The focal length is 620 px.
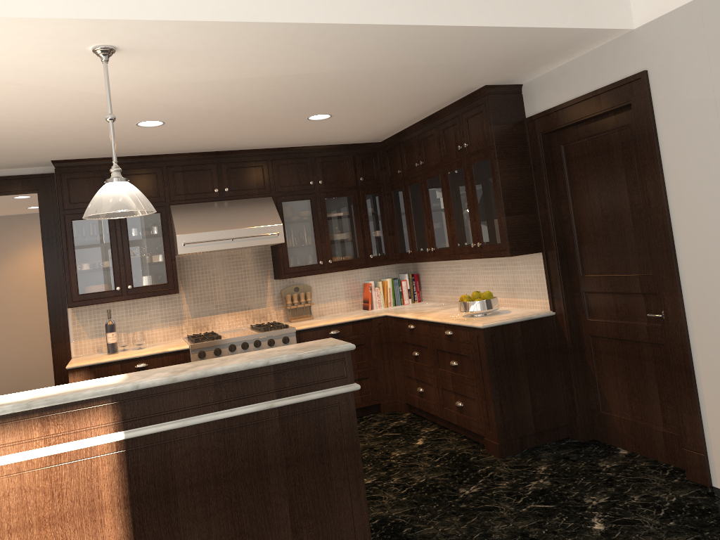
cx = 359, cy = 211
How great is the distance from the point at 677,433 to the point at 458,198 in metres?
2.24

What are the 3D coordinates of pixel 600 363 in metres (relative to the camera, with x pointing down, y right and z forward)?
(1.05, 1.65, 4.25)

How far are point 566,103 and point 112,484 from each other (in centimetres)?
343

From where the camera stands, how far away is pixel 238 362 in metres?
2.72

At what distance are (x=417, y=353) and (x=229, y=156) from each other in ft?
8.13

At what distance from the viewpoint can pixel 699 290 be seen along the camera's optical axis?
11.0 feet

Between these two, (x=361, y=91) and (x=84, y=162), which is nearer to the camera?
(x=361, y=91)

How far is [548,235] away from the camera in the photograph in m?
4.49

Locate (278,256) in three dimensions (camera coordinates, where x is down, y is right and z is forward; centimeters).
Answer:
(42, -77, 586)

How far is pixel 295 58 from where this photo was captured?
3.38 metres

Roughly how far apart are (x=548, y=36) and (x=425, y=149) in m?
2.07

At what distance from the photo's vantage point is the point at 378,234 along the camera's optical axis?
625 cm

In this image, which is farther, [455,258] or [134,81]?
[455,258]

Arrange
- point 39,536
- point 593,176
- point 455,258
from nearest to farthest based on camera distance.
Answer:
point 39,536 < point 593,176 < point 455,258

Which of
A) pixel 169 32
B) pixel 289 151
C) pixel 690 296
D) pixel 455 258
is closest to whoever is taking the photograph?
pixel 169 32

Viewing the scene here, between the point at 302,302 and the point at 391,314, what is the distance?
935mm

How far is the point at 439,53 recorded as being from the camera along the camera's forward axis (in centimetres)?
361

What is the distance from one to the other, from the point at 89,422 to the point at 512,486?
8.17ft

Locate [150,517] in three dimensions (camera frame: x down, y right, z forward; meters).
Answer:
(1.24, -0.85, 2.51)

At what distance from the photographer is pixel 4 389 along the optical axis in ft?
27.1

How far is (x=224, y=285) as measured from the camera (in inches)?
234

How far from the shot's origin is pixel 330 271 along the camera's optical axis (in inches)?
237
